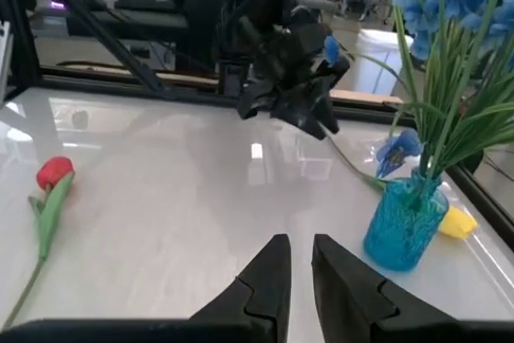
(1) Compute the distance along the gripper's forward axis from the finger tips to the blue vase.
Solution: Looks like 20.9 centimeters.
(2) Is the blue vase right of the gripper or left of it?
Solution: For the blue vase, it's right.
